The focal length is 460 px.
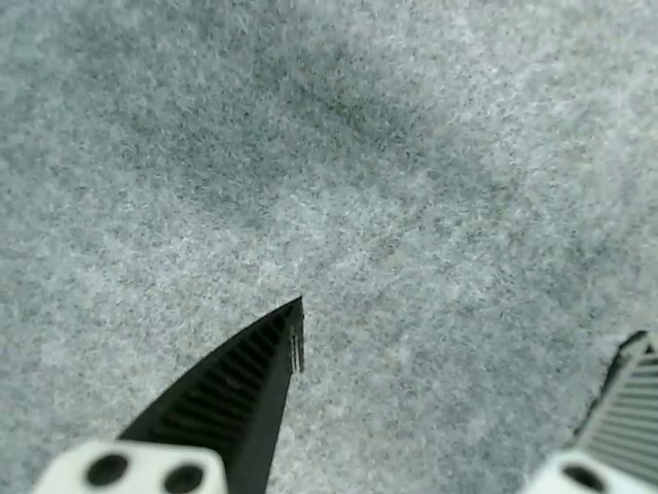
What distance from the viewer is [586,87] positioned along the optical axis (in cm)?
14.5

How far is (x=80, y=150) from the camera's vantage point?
0.467ft

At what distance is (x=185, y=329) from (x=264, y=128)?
0.227 feet

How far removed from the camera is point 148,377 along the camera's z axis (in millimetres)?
152

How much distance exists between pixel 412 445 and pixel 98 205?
5.09 inches

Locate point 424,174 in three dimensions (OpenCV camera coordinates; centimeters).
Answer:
(3.0, -2.3, 14.7)

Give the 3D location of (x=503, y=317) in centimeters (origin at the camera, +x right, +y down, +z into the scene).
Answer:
(5.8, 2.3, 15.4)

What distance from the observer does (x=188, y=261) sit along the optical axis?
5.83 inches

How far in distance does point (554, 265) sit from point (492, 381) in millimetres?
44

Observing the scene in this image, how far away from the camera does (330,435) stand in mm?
157

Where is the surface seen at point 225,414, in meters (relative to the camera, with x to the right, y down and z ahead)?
(-0.020, 0.032, 0.089)

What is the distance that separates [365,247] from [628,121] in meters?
0.092

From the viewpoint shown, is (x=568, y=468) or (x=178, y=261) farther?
(x=178, y=261)

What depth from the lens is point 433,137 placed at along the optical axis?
0.477 feet

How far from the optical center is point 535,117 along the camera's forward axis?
0.479ft

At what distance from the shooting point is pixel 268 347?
110 millimetres

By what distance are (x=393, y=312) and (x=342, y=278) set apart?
0.066 ft

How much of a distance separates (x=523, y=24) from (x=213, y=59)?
9.5 centimetres

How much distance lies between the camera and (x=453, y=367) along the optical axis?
0.511ft

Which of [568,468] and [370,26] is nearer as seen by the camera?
[568,468]

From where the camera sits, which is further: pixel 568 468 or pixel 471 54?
pixel 471 54
